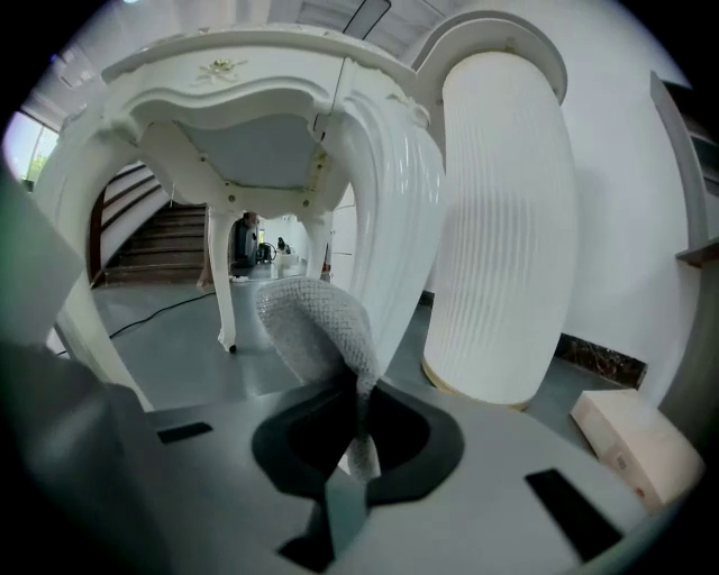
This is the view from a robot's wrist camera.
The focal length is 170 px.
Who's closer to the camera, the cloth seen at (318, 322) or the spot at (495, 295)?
the cloth seen at (318, 322)
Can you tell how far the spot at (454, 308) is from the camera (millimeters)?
285mm
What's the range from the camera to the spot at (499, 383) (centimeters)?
21.1cm
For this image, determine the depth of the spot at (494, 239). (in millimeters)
212mm
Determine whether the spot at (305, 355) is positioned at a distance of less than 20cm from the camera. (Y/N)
Y
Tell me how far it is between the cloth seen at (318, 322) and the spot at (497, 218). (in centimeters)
28.6cm
